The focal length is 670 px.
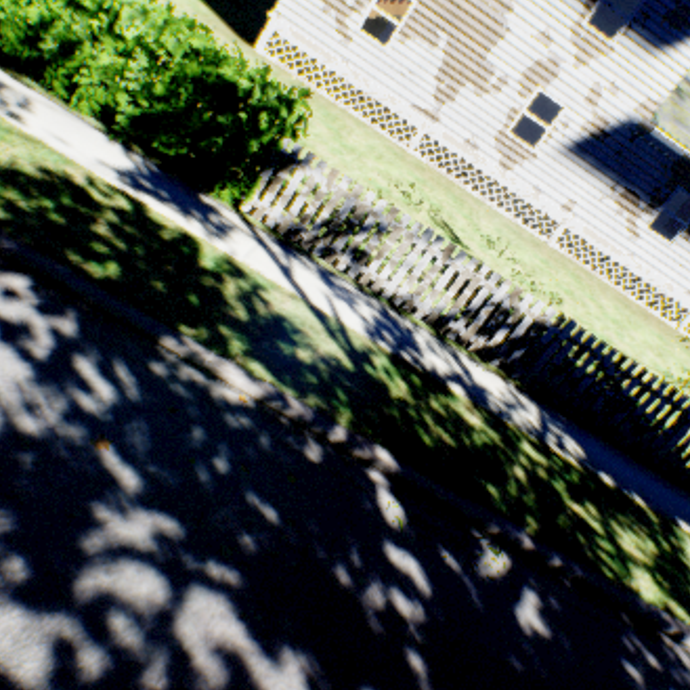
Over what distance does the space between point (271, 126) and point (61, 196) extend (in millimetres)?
2686

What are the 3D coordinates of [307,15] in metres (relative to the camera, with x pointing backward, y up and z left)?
(-17.41, 8.93, 0.97)

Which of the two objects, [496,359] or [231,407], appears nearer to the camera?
[231,407]

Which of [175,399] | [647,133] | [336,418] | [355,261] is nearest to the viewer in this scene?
[175,399]

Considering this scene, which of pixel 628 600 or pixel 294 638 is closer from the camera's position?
pixel 294 638

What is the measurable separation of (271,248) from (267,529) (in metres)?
4.44

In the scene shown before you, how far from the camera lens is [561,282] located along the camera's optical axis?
1667cm

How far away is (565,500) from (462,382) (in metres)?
1.94

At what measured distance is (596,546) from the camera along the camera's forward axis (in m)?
7.50

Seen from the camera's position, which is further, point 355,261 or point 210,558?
point 355,261

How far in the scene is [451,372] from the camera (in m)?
8.97

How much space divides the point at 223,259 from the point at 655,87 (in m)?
14.4

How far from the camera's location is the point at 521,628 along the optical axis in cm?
606

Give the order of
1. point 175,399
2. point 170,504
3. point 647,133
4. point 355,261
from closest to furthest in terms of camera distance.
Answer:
point 170,504 → point 175,399 → point 355,261 → point 647,133

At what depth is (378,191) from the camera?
46.0ft

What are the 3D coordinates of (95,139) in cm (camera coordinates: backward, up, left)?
(-870, 265, 310)

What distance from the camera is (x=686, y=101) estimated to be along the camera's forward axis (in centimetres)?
1849

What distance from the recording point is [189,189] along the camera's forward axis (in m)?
9.02

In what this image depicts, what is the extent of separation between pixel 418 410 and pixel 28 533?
427 cm

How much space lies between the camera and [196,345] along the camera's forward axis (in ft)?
21.4

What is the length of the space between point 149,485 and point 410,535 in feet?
7.65

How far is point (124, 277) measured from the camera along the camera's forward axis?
6.76m

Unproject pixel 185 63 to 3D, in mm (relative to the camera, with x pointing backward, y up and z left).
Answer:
(-8509, 3621, 1994)
